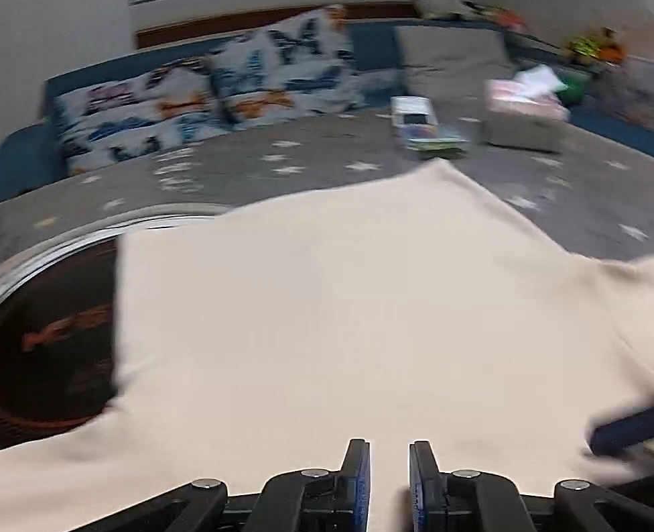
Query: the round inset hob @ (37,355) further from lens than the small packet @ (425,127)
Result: no
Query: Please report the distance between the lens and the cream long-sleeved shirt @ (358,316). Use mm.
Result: 260 millimeters
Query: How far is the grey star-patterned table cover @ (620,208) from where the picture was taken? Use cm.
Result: 37 centimeters
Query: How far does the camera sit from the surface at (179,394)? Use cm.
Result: 22 centimeters
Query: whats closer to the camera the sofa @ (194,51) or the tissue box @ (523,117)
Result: the tissue box
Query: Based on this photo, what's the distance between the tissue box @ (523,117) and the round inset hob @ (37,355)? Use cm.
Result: 49 centimeters
